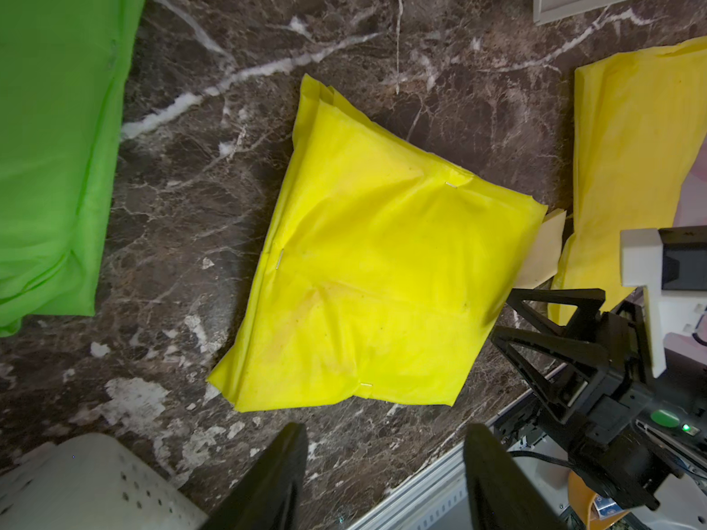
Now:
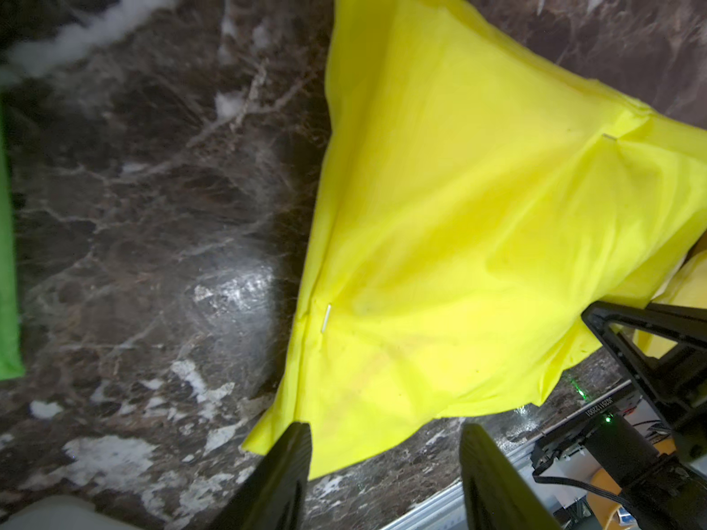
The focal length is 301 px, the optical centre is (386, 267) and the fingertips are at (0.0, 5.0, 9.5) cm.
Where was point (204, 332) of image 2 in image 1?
[207, 293]
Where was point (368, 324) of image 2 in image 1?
[305, 266]
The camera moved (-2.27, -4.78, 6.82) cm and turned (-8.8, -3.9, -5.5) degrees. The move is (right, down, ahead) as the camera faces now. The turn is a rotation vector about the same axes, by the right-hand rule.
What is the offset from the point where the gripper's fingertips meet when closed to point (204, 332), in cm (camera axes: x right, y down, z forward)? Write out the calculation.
In image 1: (207, 293)
Lens distortion: small
Without the rotation = (207, 293) rotated by (8.8, 3.9, 5.5) degrees = (234, 231)
Shift in y = 231 − 332 = -101 px
Pixels from centre = 231 − 267 = -36 px
Depth = (focal length × move down − pixels from centre × move ahead) ÷ shift = (301 × (-4.78) − (-36) × 6.82) ÷ (-101) = (-1438.78 − (-245.52)) ÷ (-101) = -1193.26 ÷ (-101) = 11.8 cm
Right of the camera ≈ -7.1 cm
Down from the camera ≈ 2.4 cm
From the fingertips = (right, down, depth) − fingertips = (-7.1, 2.4, 11.8) − (0.0, 5.0, 9.5) = (-7.1, -2.6, 2.3) cm
Between the fingers? no
